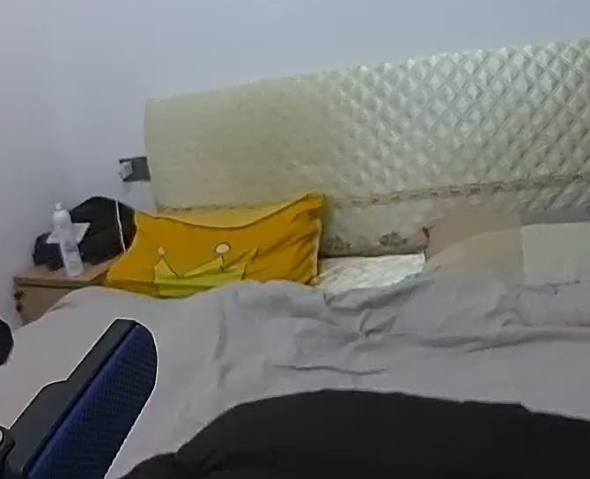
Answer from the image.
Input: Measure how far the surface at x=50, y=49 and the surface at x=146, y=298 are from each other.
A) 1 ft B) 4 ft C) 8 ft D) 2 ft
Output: B)
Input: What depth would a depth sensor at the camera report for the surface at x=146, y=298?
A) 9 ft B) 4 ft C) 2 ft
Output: B)
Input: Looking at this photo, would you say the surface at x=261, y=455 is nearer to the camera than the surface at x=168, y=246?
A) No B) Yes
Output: B)
